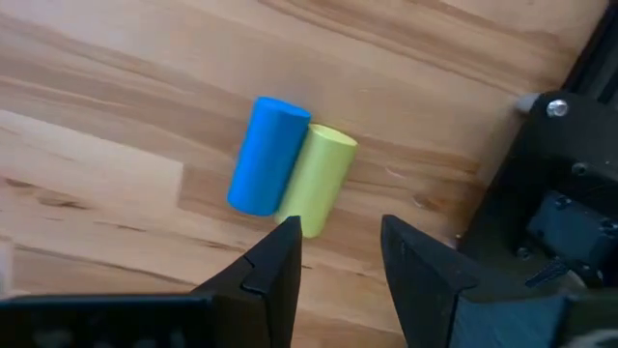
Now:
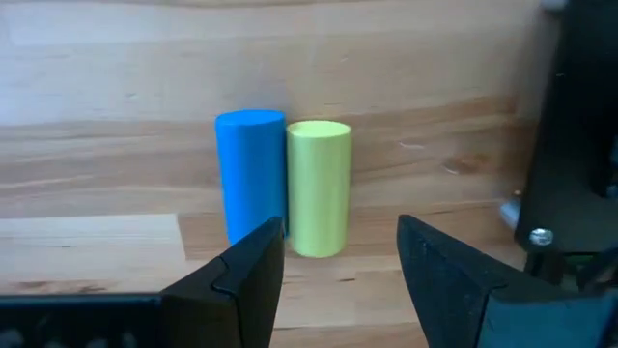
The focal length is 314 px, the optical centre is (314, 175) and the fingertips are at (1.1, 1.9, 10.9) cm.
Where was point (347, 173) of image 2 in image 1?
[342, 178]
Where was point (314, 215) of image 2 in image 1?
[307, 199]
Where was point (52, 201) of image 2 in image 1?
[75, 114]
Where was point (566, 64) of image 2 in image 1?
[521, 150]
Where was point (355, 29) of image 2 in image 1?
[385, 72]
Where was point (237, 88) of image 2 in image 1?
[279, 81]
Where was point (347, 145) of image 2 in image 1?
[350, 156]
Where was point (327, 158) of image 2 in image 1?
[334, 160]
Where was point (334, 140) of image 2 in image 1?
[344, 148]
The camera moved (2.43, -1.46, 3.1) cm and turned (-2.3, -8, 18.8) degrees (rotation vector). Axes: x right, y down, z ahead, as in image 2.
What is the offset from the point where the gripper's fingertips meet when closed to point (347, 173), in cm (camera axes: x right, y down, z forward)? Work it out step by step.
Same point in image 1: (342, 178)
Lens distortion: small
With the camera's turn undone = (342, 178) rotated by (2.3, 8, -18.8) degrees = (384, 149)
Disparity in x = 384 − 347 = 37 px
Pixels from centre = 384 − 314 = 70 px
Depth = (focal length × move right − pixels from centre × move ahead) ÷ disparity = (314 × 2.43 − 70 × 3.1) ÷ 37 = (763.02 − 217) ÷ 37 = 546.02 ÷ 37 = 14.8 cm
Right of the camera = (x − centre x) × depth ÷ focal length = (347 − 314) × 14.8 ÷ 314 = 1.6 cm
Down from the camera = (y − centre y) × depth ÷ focal length = (173 − 175) × 14.8 ÷ 314 = -0.1 cm
From the fingertips = (right, down, depth) − fingertips = (1.6, -0.1, 14.8) − (1.1, 1.9, 10.9) = (0.5, -2.0, 3.9) cm
Between the fingers? no
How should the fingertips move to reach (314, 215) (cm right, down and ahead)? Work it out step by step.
Same point in image 1: (307, 199)
Lens distortion: small
With the camera's turn undone = (307, 199) rotated by (2.3, 8, -18.8) degrees = (356, 181)
Disparity in x = 356 − 314 = 42 px
Pixels from centre = 356 − 314 = 42 px
Depth = (focal length × move right − pixels from centre × move ahead) ÷ disparity = (314 × 2.43 − 42 × 3.1) ÷ 42 = (763.02 − 130.2) ÷ 42 = 632.82 ÷ 42 = 15.1 cm
Right of the camera = (x − centre x) × depth ÷ focal length = (314 − 314) × 15.1 ÷ 314 = 0.0 cm
Down from the camera = (y − centre y) × depth ÷ focal length = (215 − 175) × 15.1 ÷ 314 = 1.9 cm
From the fingertips = (right, down, depth) − fingertips = (0.0, 1.9, 15.1) − (1.1, 1.9, 10.9) = (-1.1, 0.0, 4.2) cm
Between the fingers? no
